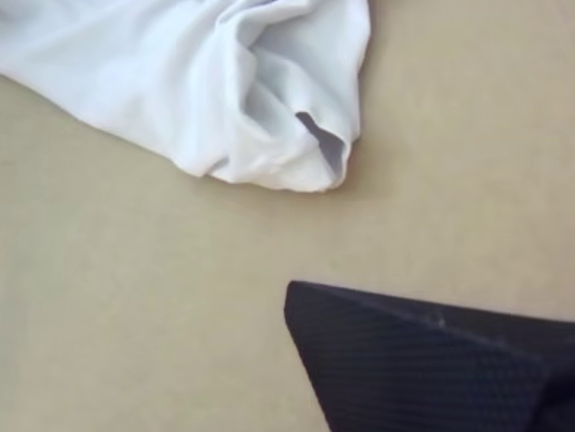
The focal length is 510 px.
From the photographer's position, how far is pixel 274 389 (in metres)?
0.296

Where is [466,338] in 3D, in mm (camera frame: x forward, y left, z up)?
(63, -24, -16)

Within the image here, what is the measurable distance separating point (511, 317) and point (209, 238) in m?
0.265

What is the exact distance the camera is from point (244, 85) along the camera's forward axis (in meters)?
0.261

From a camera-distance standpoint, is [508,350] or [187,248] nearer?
[508,350]

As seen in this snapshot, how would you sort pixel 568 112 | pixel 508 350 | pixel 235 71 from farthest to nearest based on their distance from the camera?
pixel 568 112, pixel 235 71, pixel 508 350

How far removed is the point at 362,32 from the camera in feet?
1.042

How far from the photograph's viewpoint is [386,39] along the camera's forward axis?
33.0cm

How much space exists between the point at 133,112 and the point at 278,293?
0.153 metres

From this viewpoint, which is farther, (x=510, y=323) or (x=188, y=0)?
(x=188, y=0)

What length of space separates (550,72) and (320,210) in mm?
185

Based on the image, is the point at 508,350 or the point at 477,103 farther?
the point at 477,103

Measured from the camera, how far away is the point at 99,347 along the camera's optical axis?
1.035 ft

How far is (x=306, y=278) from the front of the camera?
307 millimetres

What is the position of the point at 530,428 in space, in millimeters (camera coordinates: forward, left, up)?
(52, -30, -25)

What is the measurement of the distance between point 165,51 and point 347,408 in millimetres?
268

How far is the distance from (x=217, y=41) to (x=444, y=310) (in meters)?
0.234

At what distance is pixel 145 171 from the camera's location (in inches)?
13.29

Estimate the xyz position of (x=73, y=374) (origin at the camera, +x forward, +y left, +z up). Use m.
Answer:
(0.314, 0.137, -0.111)

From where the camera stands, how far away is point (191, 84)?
29.5 centimetres

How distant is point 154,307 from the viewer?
31.7 centimetres

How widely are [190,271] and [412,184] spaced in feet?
0.485

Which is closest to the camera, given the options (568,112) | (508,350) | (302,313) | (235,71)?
(508,350)
